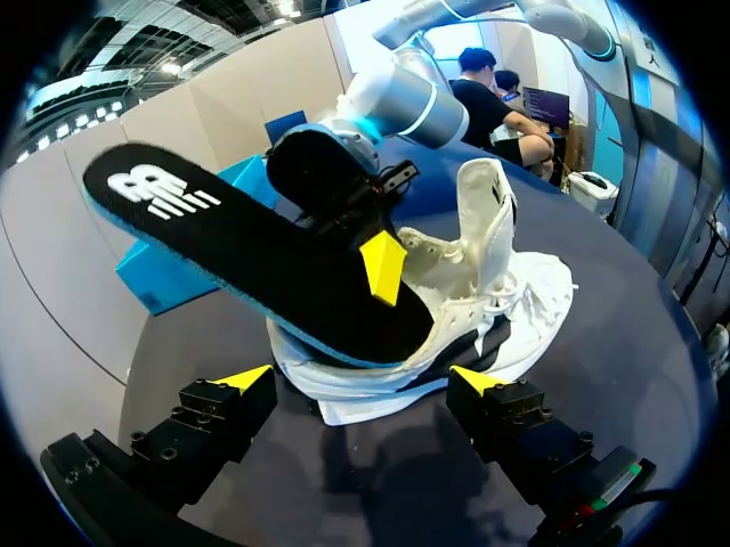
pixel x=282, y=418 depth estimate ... 20.0cm
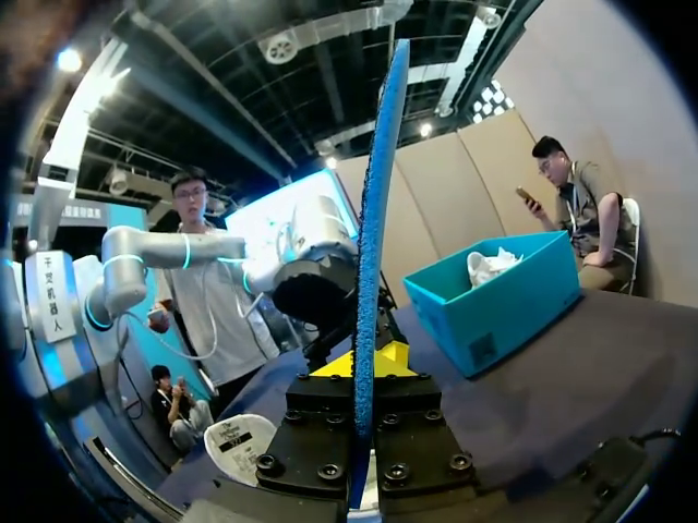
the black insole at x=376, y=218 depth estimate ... 6.7cm
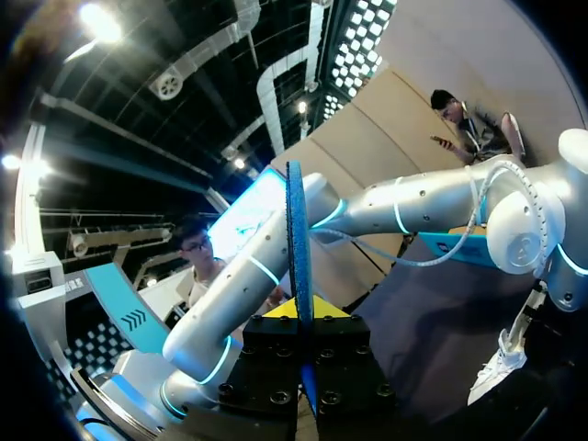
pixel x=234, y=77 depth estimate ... 325.3cm
